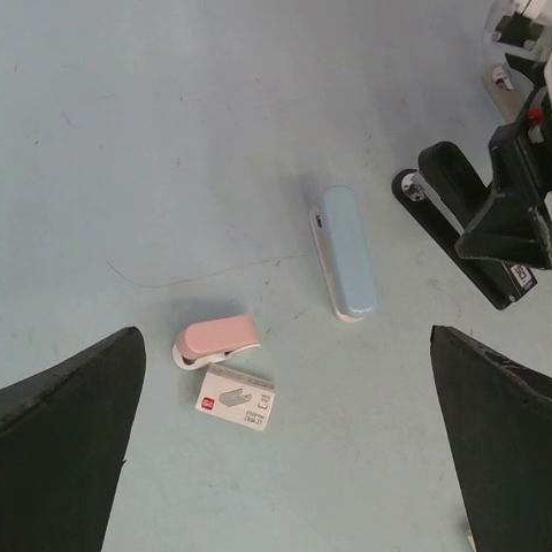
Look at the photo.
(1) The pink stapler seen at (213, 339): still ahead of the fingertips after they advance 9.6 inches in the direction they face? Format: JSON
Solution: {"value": false}
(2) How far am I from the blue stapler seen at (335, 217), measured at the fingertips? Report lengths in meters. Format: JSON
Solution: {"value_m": 0.246}
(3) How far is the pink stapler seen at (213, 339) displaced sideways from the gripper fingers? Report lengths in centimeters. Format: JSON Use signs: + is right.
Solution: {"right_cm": -5.4}
